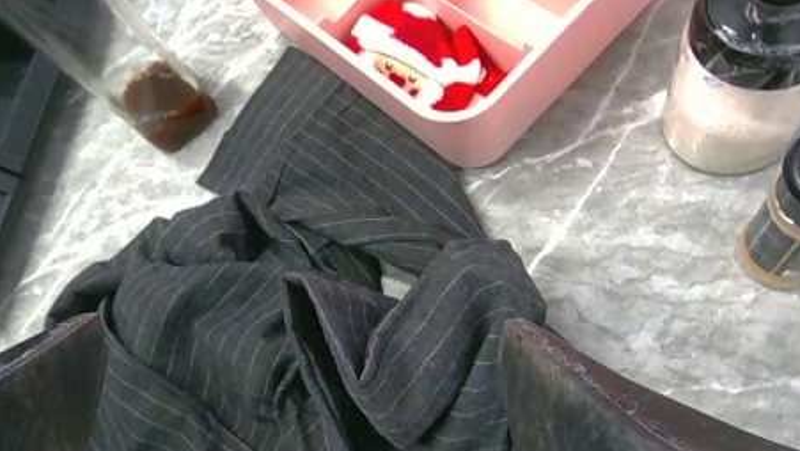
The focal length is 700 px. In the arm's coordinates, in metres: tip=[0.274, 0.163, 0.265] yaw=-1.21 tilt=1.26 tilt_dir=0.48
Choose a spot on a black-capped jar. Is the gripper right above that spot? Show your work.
Black-capped jar: pixel (756, 48)
Going straight down, the gripper lands at: (451, 425)
Error right in the picture ≈ 0.138 m
Error up in the picture ≈ 0.141 m
Picture right, in the arm's axes = (cos(yaw), sin(yaw)) = (cos(-1.21), sin(-1.21)) = (0.353, -0.936)
Picture up, in the arm's axes = (-sin(yaw), cos(yaw)) = (0.936, 0.353)
Move = error right × picture right + error up × picture up = 0.138 × (0.353, -0.936) + 0.141 × (0.936, 0.353) = (0.181, -0.079) m
New position = tip + move = (0.274, 0.163) + (0.181, -0.079) = (0.455, 0.084) m
Distance to move = √(0.181² + (-0.079)²) = 0.197 m
Lined up (within 0.02 m)? 0.197 ≥ 0.02, so no
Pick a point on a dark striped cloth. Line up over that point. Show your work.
Dark striped cloth: pixel (309, 359)
Going straight down, the gripper lands at: (451, 425)
Error right in the picture ≈ -0.055 m
Error up in the picture ≈ 0.027 m
Picture right, in the arm's axes = (cos(yaw), sin(yaw)) = (cos(-1.21), sin(-1.21)) = (0.353, -0.936)
Picture up, in the arm's axes = (-sin(yaw), cos(yaw)) = (0.936, 0.353)
Move = error right × picture right + error up × picture up = -0.055 × (0.353, -0.936) + 0.027 × (0.936, 0.353) = (0.006, 0.061) m
New position = tip + move = (0.274, 0.163) + (0.006, 0.061) = (0.280, 0.224) m
Distance to move = √(0.006² + 0.061²) = 0.061 m
Lined up already (within 0.02 m)? 0.061 ≥ 0.02, so no
